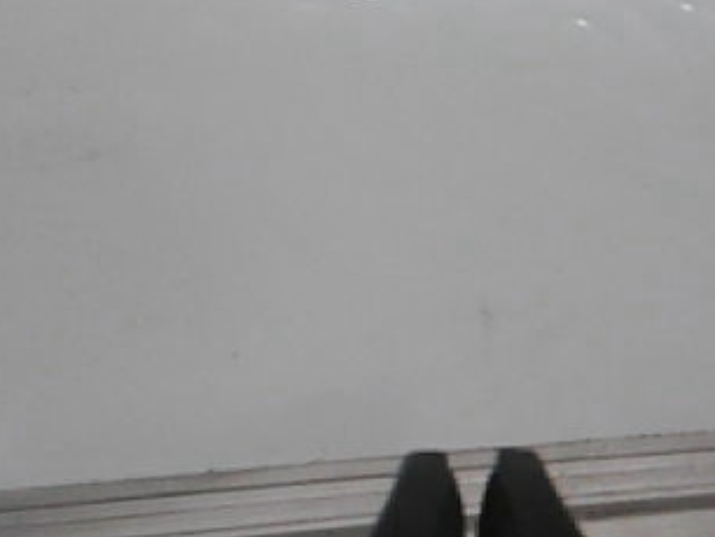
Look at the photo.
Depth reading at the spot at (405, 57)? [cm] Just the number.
18.4
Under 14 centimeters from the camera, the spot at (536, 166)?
No.
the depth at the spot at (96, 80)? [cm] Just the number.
17.8
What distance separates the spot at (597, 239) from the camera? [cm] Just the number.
18.4
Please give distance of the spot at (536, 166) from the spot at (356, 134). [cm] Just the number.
3.0
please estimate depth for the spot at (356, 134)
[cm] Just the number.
18.1
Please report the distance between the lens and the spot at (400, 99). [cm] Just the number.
18.3
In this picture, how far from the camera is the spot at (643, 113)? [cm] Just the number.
18.7
